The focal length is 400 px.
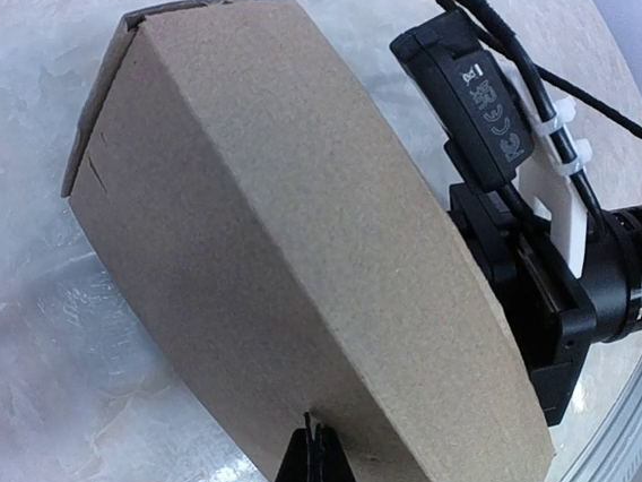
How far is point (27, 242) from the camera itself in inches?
5.28

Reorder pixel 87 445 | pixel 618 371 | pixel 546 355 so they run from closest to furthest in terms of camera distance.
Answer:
pixel 546 355 → pixel 87 445 → pixel 618 371

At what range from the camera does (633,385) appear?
0.990 ft

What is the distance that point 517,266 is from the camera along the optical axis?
5.27 inches

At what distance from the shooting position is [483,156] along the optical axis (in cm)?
11.3

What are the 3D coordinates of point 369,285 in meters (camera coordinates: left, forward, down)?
(-0.010, 0.086, 0.010)

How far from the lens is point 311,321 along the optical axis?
0.081 meters

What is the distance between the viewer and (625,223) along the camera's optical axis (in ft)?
0.466

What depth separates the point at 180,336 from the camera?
12.1 cm

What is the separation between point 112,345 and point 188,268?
0.077 meters

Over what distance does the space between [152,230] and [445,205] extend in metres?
0.168

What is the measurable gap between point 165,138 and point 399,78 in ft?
0.584

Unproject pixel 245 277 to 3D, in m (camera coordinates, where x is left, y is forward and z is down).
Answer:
(0.016, 0.086, 0.008)

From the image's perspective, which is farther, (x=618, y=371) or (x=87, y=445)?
(x=618, y=371)

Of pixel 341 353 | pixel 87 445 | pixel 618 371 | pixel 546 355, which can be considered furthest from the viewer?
pixel 618 371

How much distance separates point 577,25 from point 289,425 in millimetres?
501

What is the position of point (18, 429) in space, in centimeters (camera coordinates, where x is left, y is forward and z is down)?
(12.6, 12.0, 7.9)

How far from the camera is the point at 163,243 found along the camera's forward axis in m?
0.100

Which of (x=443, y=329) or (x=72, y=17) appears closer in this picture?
(x=443, y=329)

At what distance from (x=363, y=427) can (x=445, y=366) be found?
2.5cm

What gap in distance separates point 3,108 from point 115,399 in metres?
0.140

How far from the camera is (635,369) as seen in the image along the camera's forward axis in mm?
306

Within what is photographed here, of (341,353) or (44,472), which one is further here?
(44,472)
